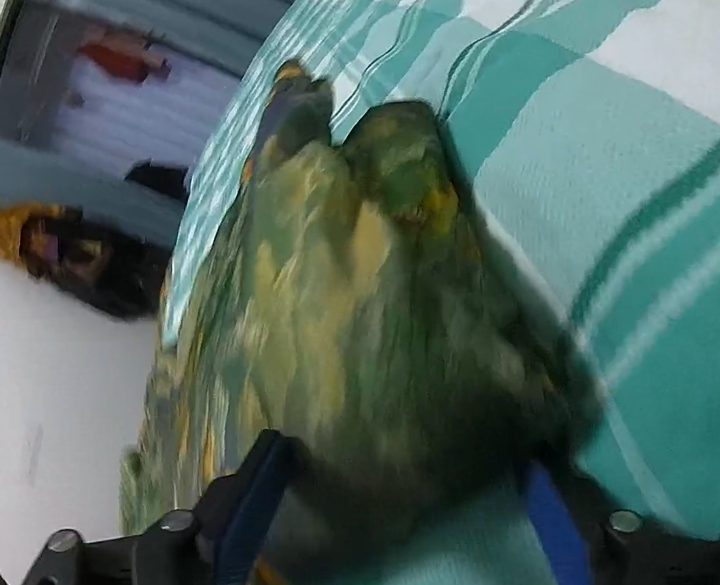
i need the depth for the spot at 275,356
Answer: It's 12.6 cm away.
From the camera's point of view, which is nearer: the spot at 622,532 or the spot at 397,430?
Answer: The spot at 622,532 is closest.
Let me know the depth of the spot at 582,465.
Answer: I'd estimate 8.2 cm.
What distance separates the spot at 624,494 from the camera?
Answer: The camera is 7.0 cm from the spot at 624,494.
